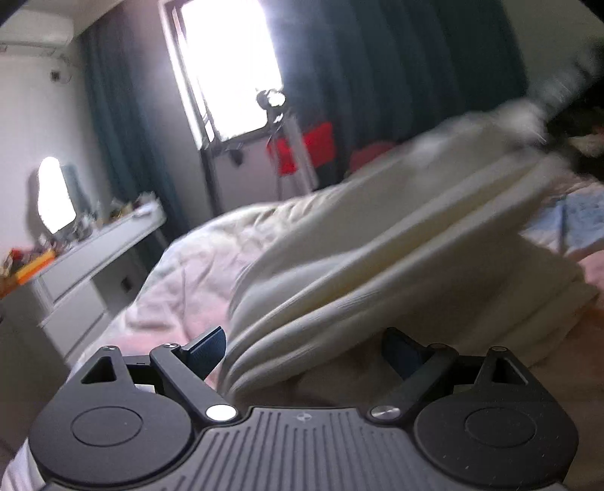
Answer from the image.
Checking: how far is the white dresser at pixel column 87, row 260 from the spot at pixel column 409, row 413?
=> The distance is about 1.40 meters.
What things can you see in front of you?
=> Cream garment, bed, white vanity desk, lit mirror, window, dark curtains, air conditioner
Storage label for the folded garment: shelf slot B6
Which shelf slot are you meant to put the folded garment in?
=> Slot B6
Does the camera see the spot at pixel column 129, row 129 from a shorter distance than the spot at pixel column 409, row 413?
=> no
How far is the white dresser at pixel column 87, row 260 from where the picture was taken?
=> Approximately 1.02 meters.
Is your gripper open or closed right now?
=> My gripper is open, with its two fingers spread apart.
I need to know which of the spot at pixel column 208, row 173 and the spot at pixel column 144, row 202 is farther from the camera.
=> Looks like the spot at pixel column 144, row 202.
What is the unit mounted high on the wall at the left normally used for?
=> It looks like an air conditioner, which is normally used to cool or heat a room.
